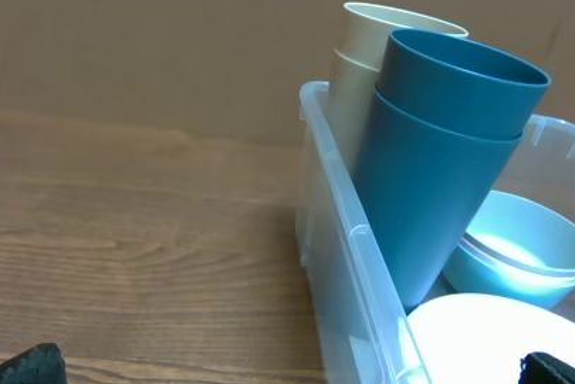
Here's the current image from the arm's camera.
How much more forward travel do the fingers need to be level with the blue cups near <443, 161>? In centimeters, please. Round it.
16
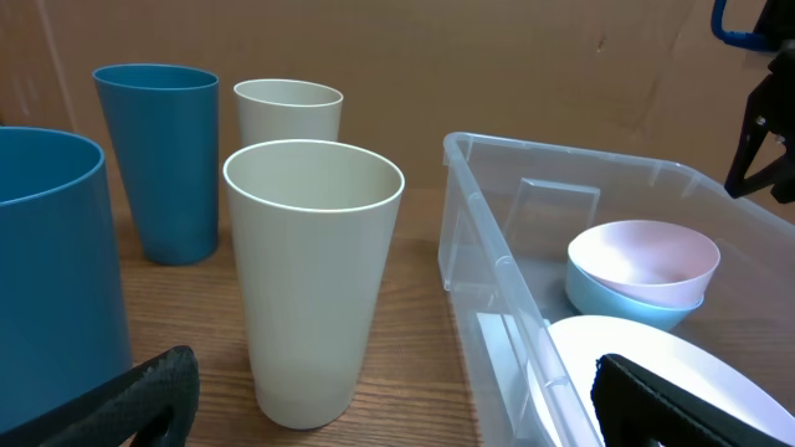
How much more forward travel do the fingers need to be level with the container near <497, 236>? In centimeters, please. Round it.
14
